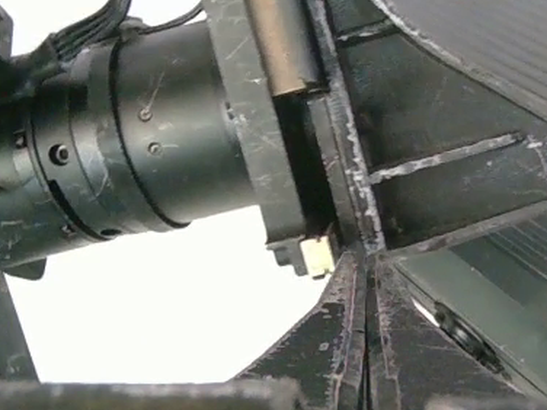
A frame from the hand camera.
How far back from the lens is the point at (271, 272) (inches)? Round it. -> The point at (271, 272) sits about 14 inches away.
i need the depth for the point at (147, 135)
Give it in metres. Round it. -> Close to 0.17 metres.
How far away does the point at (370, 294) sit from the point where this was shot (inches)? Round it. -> Roughly 4 inches.
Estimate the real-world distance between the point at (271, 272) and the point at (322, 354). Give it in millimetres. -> They're about 261 millimetres apart.
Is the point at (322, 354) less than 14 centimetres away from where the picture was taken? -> Yep.
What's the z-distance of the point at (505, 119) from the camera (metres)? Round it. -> Roughly 0.17 metres.
